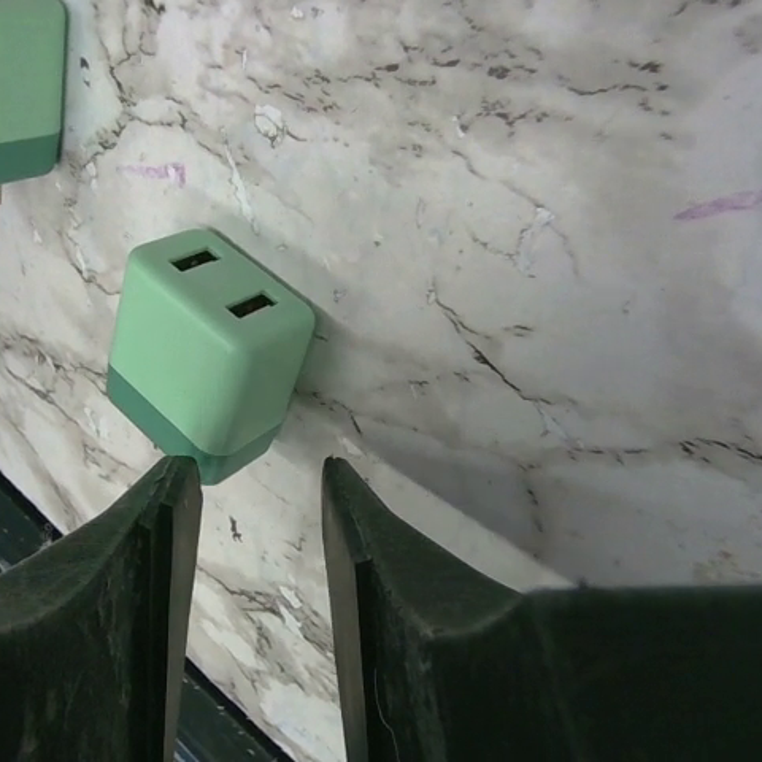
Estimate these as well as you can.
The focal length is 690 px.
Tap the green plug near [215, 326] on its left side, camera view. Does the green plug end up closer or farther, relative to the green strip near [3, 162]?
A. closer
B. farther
B
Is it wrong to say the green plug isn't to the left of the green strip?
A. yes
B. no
B
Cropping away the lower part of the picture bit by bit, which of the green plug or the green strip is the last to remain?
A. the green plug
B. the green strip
B
